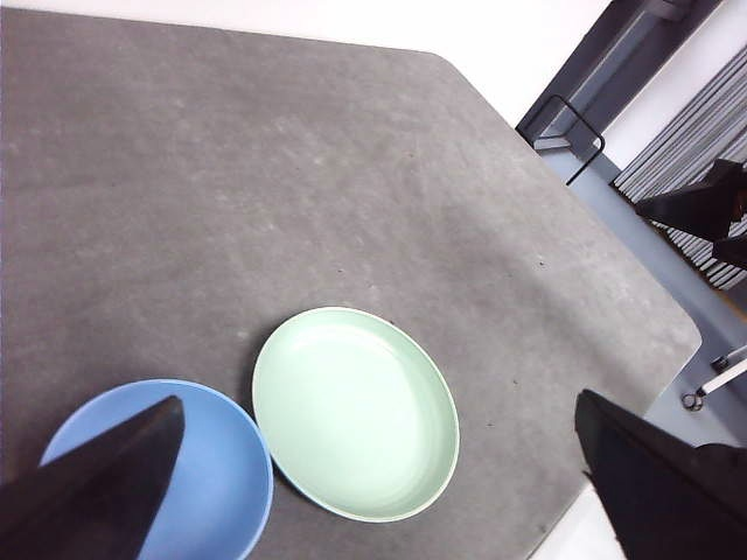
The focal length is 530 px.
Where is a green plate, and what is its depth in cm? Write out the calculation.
Location: (356, 413)
Edge pixels: (304, 311), (407, 516)
Span in pixels = sqrt((407 - 304)^2 + (516 - 311)^2) = 229 px
True span ≈ 19.8 cm
Depth = focal length * true span / span in pixels = 530 * 19.8 / 229 = 45.8 cm
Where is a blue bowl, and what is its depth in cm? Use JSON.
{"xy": [214, 512], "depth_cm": 36.4}
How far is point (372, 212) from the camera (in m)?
0.694
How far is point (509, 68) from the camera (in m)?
1.370
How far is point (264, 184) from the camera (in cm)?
62.2
